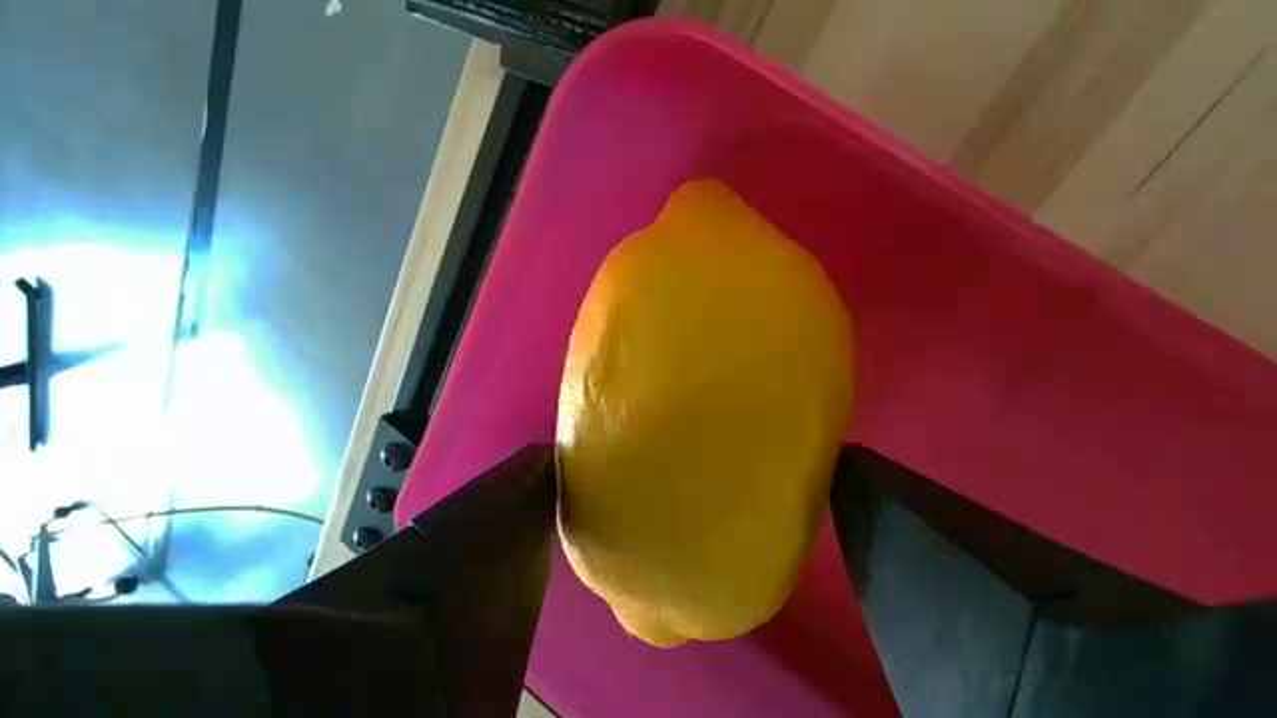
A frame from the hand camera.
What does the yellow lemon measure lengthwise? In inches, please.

2.6in.

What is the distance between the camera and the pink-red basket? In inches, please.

4.5in.

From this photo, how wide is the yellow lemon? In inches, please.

1.6in.

